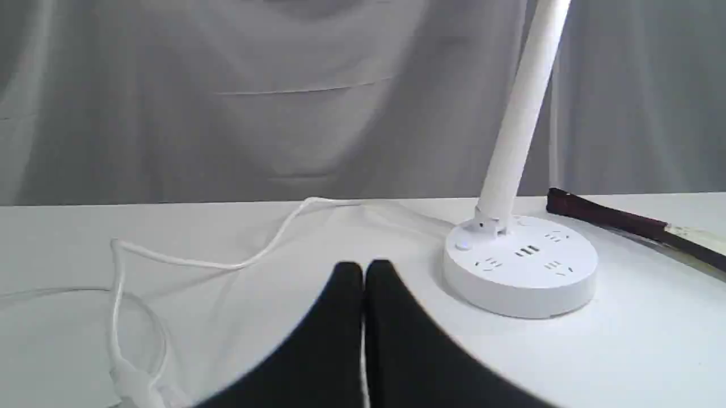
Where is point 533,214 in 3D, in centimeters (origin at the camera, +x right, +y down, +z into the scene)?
(22.3, 5.1, 64.8)

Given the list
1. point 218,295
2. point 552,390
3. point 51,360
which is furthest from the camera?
point 218,295

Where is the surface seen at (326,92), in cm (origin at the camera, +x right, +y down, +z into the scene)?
(-9.0, -24.7, 153.5)

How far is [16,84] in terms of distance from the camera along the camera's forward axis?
1.553m

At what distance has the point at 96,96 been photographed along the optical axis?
1.560 metres

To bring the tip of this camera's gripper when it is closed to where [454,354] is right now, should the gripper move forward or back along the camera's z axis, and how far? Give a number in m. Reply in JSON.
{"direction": "back", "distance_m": 0.045}

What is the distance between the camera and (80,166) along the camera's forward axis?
1.629 meters

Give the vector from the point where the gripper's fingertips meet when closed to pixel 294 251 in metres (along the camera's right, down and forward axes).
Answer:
(-0.074, 0.060, 0.468)

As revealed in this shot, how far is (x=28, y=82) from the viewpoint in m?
1.550

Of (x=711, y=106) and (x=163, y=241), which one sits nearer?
(x=163, y=241)

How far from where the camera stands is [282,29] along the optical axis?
148.5cm

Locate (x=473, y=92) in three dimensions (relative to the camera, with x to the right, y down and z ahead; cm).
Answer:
(33.6, -23.7, 147.2)

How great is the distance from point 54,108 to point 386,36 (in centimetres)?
103.4

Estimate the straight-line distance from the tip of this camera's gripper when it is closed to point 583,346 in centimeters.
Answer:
36.9

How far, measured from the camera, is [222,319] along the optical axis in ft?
1.571

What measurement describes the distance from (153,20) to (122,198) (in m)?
0.574

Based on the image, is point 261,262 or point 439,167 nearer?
point 261,262

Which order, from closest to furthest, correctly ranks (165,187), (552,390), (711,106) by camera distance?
(552,390) < (711,106) < (165,187)

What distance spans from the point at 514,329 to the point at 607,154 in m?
1.214

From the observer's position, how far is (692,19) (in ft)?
4.378

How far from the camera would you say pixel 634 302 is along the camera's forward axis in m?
0.465

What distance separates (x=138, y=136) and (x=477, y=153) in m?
1.044

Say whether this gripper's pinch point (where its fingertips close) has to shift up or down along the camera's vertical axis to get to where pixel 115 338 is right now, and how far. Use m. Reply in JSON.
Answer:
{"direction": "down", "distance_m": 0.087}

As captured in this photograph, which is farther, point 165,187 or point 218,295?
point 165,187

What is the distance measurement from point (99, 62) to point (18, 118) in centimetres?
32.5

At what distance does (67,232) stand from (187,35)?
0.967 m

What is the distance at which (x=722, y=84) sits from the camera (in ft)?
4.471
